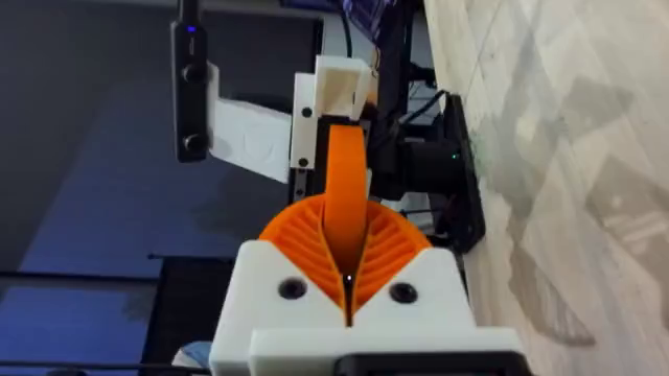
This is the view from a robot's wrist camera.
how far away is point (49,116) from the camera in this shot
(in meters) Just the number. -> 2.455
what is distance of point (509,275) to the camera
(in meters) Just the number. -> 0.338
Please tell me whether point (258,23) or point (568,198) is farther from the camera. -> point (258,23)
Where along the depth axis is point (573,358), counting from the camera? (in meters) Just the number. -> 0.249
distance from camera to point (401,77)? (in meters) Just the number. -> 0.932
